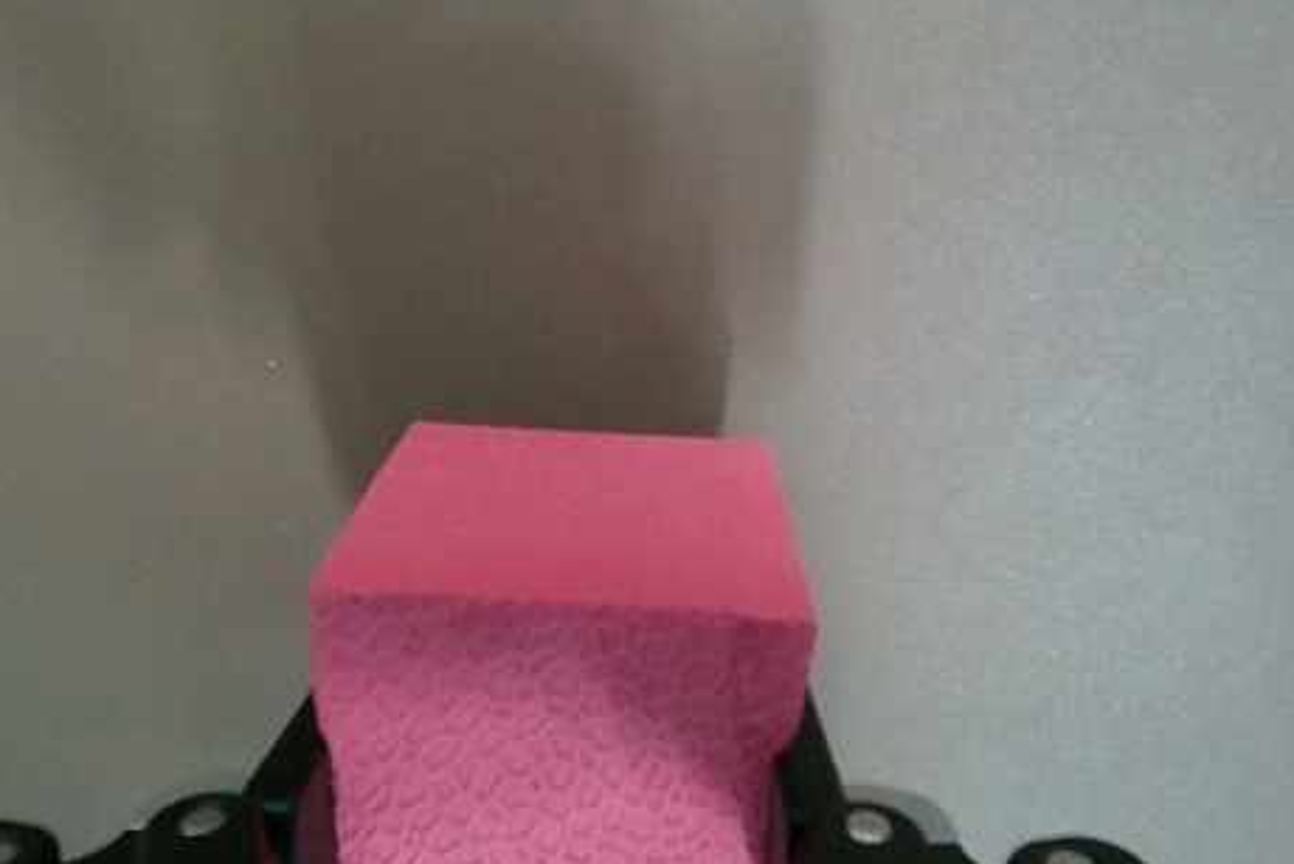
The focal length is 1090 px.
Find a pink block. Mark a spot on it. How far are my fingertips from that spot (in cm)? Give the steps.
Where the fingertips would meet: pixel (564, 759), depth: about 16.4 cm
Pink block: pixel (564, 623), depth: about 12.5 cm
Ahead = object depth - fingertip depth = 12.5 - 16.4 = -3.9 cm
Right of the fingertips: about 0.2 cm
Down from the fingertips: about -3.1 cm
Distance = sqrt(ahead^2 + right^2 + down^2) = sqrt((-3.9)^2 + 0.2^2 + (-3.1)^2) = 5.0 cm
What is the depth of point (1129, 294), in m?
0.183
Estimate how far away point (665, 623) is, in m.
0.125
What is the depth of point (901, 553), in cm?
20.6
